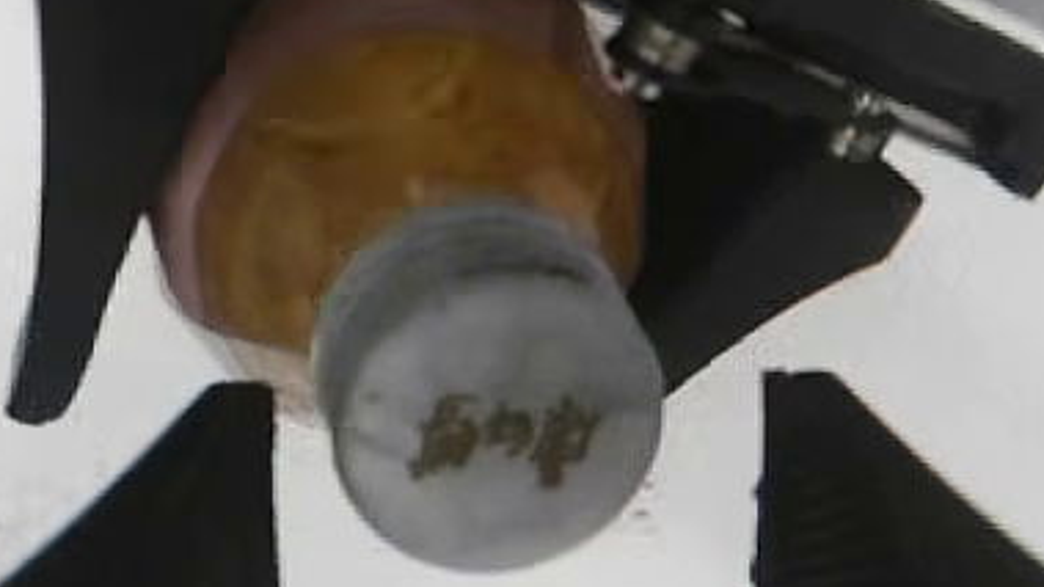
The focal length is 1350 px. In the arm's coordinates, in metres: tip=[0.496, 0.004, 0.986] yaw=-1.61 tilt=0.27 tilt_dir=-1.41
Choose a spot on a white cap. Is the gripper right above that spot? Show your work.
White cap: at (488, 376)
Going straight down, the gripper lands at: (528, 484)
Error right in the picture ≈ -0.004 m
Error up in the picture ≈ 0.014 m
Picture right, in the arm's axes = (cos(yaw), sin(yaw)) = (cos(-1.61), sin(-1.61)) = (-0.039, -0.999)
Picture up, in the arm's axes = (-sin(yaw), cos(yaw)) = (0.999, -0.039)
Move = error right × picture right + error up × picture up = -0.004 × (-0.039, -0.999) + 0.014 × (0.999, -0.039) = (0.014, 0.003) m
New position = tip + move = (0.496, 0.004) + (0.014, 0.003) = (0.510, 0.007) m
Length of the move = √(0.014² + 0.003²) = 0.014 m
Lined up (within 0.02 m)? 0.014 < 0.02, so yes
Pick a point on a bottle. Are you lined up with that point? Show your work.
Bottle: at (420, 321)
Going straight down, the gripper lands at: (528, 484)
Error right in the picture ≈ -0.009 m
Error up in the picture ≈ 0.019 m
Picture right, in the arm's axes = (cos(yaw), sin(yaw)) = (cos(-1.61), sin(-1.61)) = (-0.039, -0.999)
Picture up, in the arm's axes = (-sin(yaw), cos(yaw)) = (0.999, -0.039)
Move = error right × picture right + error up × picture up = -0.009 × (-0.039, -0.999) + 0.019 × (0.999, -0.039) = (0.019, 0.008) m
New position = tip + move = (0.496, 0.004) + (0.019, 0.008) = (0.515, 0.012) m
Length of the move = √(0.019² + 0.008²) = 0.021 m
Lined up (within 0.02 m)? 0.021 ≥ 0.02, so no
